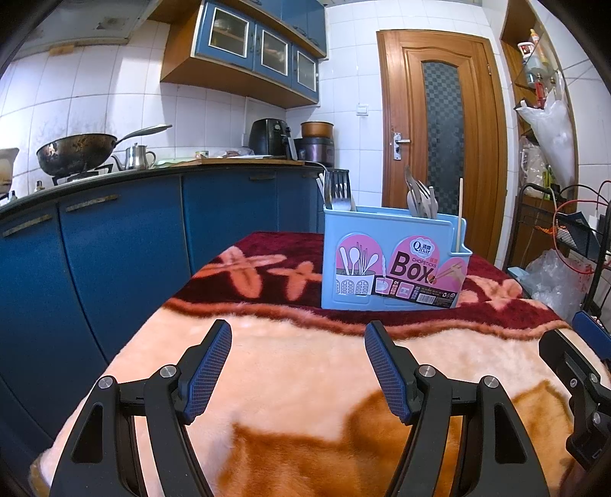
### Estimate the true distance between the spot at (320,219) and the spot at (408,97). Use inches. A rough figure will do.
approximately 39 inches

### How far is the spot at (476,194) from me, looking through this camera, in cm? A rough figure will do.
approximately 113 centimeters

